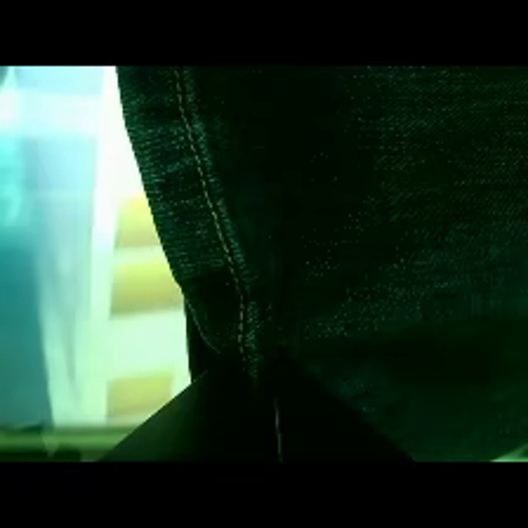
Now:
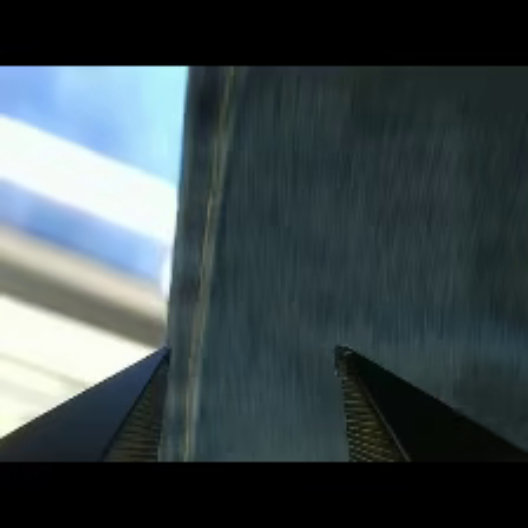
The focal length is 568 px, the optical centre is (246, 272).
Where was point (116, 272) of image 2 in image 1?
out of view
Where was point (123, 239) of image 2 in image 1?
out of view
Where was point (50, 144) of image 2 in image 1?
out of view
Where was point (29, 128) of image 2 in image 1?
out of view
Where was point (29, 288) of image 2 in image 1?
out of view
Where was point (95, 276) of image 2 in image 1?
out of view
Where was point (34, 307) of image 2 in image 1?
out of view
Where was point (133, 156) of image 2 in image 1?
out of view
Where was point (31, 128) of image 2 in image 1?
out of view
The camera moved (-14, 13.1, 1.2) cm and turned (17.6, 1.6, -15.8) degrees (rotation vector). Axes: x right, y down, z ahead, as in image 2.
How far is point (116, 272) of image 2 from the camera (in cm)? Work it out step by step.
In image 1: out of view, so can't triangulate
Estimated depth ~ 25.3 cm
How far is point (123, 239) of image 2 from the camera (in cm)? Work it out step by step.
In image 1: out of view, so can't triangulate
Estimated depth ~ 24.7 cm
